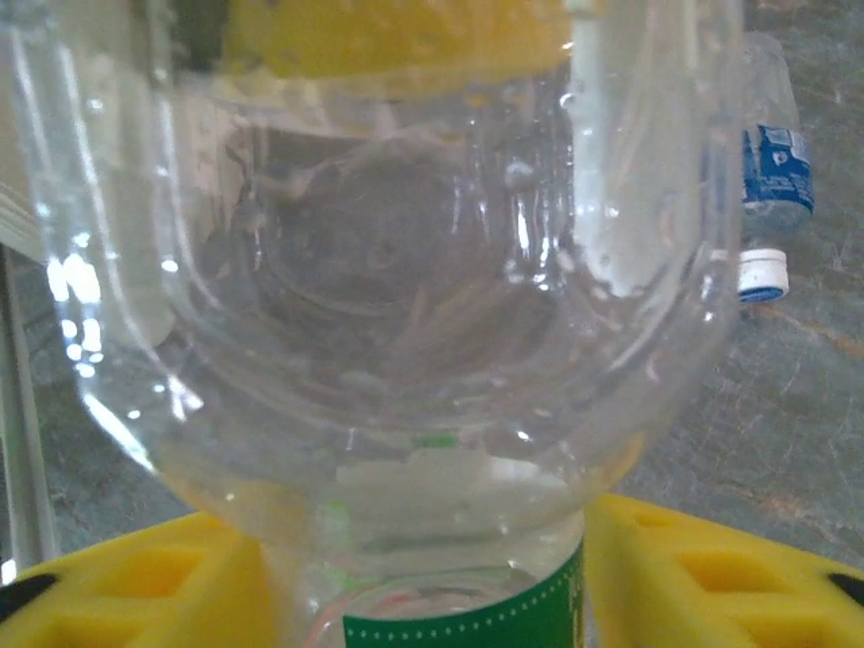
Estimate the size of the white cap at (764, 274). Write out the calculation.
True size: about 2.9 cm
Edges: (764, 249), (764, 301)
Size in the image = 301 - 249 = 52 px
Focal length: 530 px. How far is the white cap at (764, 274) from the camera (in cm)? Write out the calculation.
Distance = focal length * true size / size in the image = 530 * 2.9 / 52 = 29.6 cm
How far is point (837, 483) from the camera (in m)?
0.257
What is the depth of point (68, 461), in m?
0.360
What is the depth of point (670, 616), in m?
0.062
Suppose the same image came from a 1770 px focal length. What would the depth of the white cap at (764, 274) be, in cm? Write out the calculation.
Distance = focal length * true size / size in the image = 1770 * 2.9 / 52 = 98.7 cm
